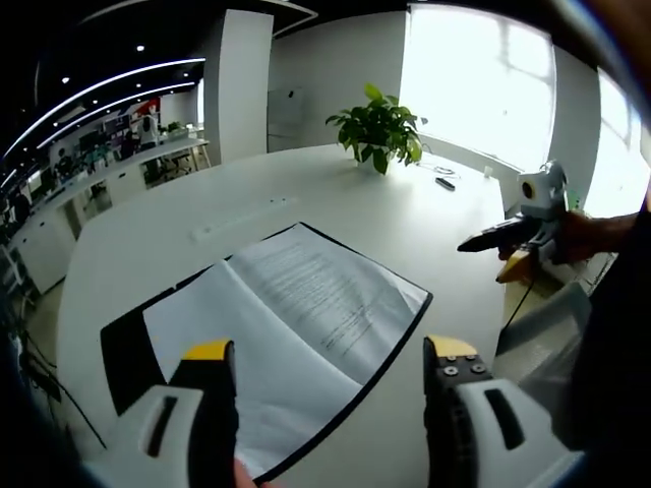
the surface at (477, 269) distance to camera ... 38.1 cm
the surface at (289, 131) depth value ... 310.4 cm
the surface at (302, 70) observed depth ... 244.0 cm
